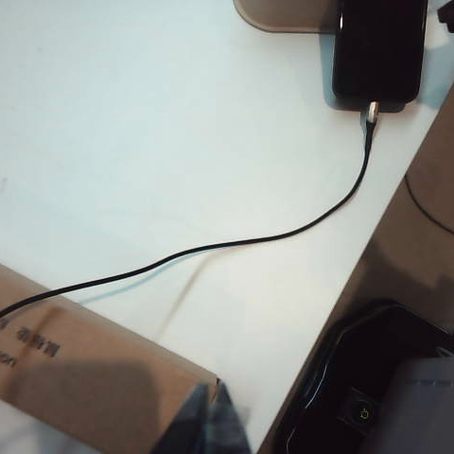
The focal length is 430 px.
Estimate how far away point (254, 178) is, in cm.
38.8
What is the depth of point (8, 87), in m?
0.385
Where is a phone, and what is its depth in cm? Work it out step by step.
Location: (379, 42)
Opposite edges: (335, 50), (422, 56)
Size in the image = √((422 - 335)² + (56 - 50)²) = 87 px
Real size ≈ 8.1 cm
Depth = focal length · real size / size in the image = 430 · 8.1 / 87 = 40.0 cm
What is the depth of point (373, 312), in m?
1.003
